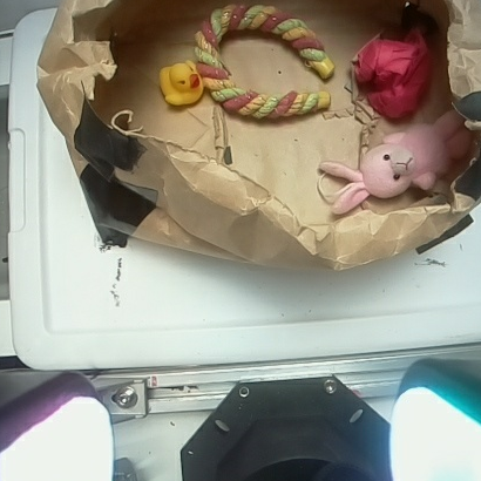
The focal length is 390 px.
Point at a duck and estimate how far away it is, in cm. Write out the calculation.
Position in the image: (180, 83)
Endpoints: (161, 89), (202, 80)
Size in pixels = √((202 - 161)² + (89 - 80)²) = 42 px
Actual size ≈ 3.2 cm
Depth = focal length · actual size / size in pixels = 390 · 3.2 / 42 = 29.7 cm
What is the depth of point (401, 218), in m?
0.183
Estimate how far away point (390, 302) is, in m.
0.280
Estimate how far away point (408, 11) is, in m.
0.268
